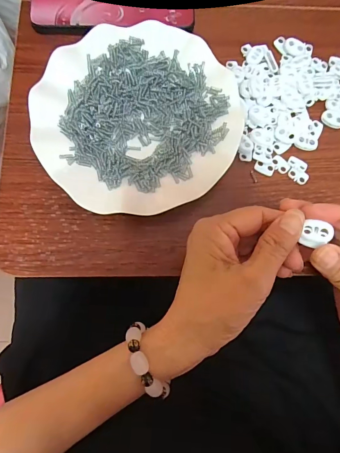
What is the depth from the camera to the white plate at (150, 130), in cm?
29.8
